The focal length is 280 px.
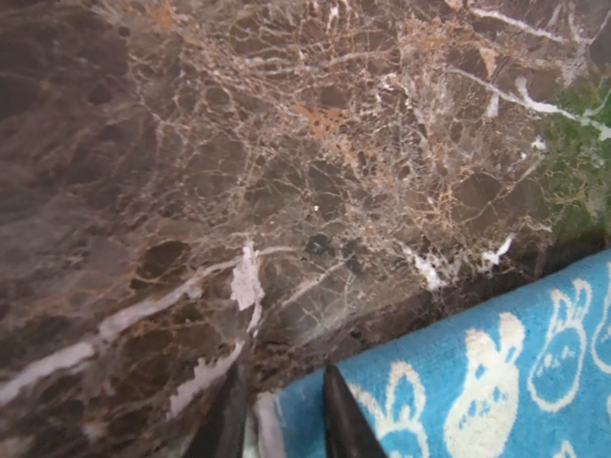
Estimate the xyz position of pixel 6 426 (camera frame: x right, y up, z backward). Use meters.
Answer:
(-0.080, -0.050, -0.071)

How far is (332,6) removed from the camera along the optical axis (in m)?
0.12

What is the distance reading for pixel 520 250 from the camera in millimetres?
165

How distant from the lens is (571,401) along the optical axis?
171 millimetres

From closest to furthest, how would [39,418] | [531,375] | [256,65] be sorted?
[39,418]
[256,65]
[531,375]

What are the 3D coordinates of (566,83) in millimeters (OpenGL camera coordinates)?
(161, 85, -188)

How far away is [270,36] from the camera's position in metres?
0.10

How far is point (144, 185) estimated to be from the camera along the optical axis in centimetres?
8.6

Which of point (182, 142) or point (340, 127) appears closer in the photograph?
point (182, 142)

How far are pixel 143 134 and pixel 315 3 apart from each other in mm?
84

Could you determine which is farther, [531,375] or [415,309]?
[531,375]

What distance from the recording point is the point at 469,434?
13.6 cm

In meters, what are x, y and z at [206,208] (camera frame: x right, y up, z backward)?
(-0.034, 0.007, -0.094)

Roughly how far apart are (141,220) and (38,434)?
6.1 cm

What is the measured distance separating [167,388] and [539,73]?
24.1 cm

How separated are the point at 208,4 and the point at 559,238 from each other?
218 mm

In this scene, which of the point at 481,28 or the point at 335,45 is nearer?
the point at 335,45

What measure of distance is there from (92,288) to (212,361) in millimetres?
43

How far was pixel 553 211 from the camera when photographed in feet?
0.59

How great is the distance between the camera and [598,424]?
0.595 ft

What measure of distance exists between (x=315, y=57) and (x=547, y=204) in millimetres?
159

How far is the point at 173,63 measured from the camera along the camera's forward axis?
0.294ft

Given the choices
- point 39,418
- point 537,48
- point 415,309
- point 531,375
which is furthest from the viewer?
point 537,48
